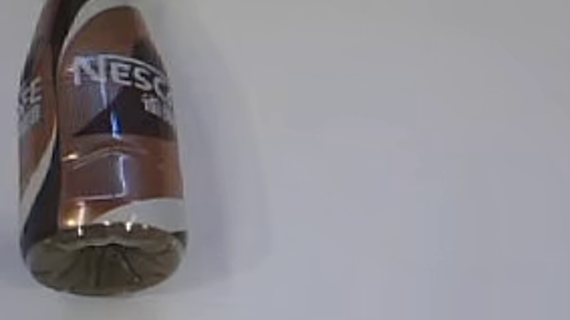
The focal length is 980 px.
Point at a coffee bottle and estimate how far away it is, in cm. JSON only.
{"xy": [103, 214], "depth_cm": 31.9}
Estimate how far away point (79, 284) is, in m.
0.354
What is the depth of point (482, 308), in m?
0.367
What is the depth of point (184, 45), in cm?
41.5
